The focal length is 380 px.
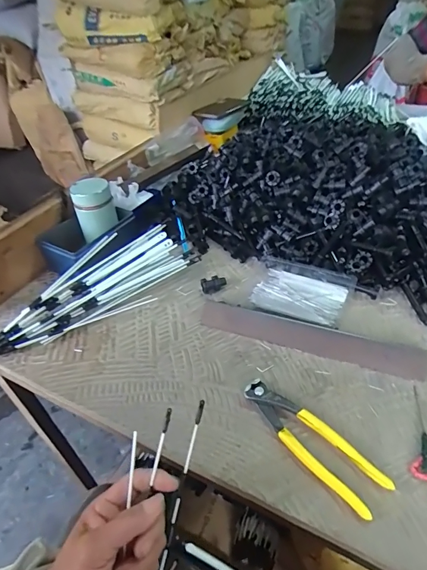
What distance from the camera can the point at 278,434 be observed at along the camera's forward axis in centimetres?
39.2

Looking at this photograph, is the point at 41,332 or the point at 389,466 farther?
the point at 41,332

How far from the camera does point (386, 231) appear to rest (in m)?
0.572

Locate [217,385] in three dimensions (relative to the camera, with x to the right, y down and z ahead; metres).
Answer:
(0.005, 0.121, 0.456)

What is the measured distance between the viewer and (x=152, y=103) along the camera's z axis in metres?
2.451

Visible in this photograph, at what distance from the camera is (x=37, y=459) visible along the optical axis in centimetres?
125.7

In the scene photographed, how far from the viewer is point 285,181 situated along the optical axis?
2.160 ft

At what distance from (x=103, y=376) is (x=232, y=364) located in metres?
0.162

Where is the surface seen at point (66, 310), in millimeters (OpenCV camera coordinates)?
(-206, 36, 533)

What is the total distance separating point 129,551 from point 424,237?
558mm

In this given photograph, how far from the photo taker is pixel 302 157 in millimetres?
654

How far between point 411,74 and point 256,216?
1.134 meters

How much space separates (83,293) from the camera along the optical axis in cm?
54.7

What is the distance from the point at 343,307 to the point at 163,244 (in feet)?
0.926

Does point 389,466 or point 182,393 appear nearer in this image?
point 389,466

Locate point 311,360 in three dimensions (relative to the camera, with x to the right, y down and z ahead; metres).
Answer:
(0.123, 0.094, 0.474)

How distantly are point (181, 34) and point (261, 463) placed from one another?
9.154ft

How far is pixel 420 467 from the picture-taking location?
364 millimetres

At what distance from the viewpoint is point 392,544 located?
0.321 meters

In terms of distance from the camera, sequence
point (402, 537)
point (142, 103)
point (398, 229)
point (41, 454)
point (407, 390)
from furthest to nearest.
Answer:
point (142, 103)
point (41, 454)
point (398, 229)
point (407, 390)
point (402, 537)

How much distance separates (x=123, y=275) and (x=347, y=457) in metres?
0.379

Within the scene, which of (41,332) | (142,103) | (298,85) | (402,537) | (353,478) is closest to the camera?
(402,537)

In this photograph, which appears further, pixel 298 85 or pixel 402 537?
pixel 298 85
